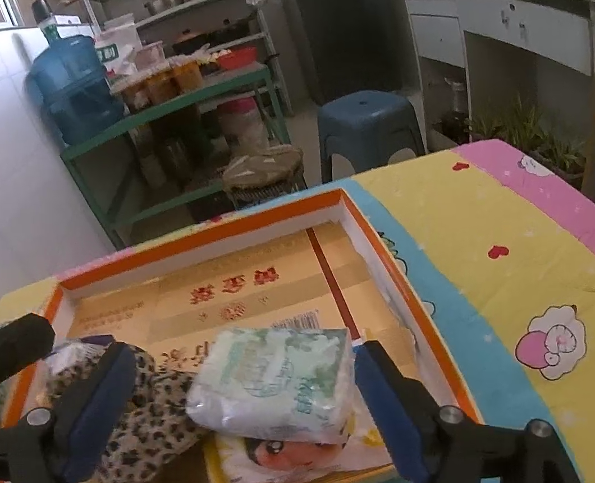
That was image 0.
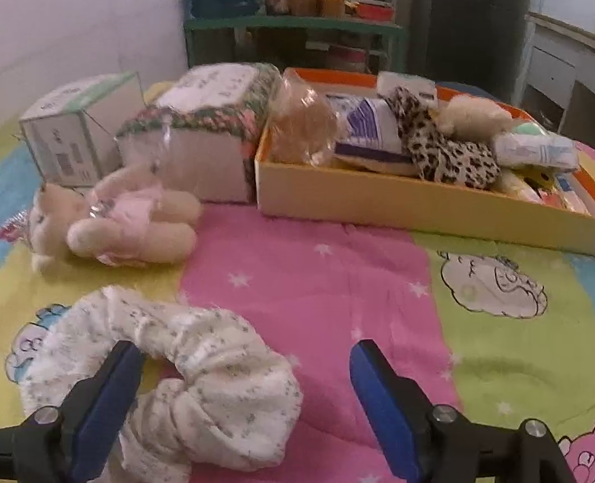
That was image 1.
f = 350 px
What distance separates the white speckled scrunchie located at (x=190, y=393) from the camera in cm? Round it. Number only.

10

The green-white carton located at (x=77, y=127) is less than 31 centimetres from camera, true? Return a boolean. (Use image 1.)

True

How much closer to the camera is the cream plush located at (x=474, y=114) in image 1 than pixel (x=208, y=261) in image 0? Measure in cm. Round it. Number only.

9

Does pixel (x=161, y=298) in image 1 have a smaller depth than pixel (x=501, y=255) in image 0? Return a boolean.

True

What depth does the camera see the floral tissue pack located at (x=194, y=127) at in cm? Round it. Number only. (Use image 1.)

18

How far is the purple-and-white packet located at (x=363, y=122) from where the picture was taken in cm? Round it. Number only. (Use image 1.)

23

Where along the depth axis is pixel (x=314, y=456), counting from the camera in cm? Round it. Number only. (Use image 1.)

11

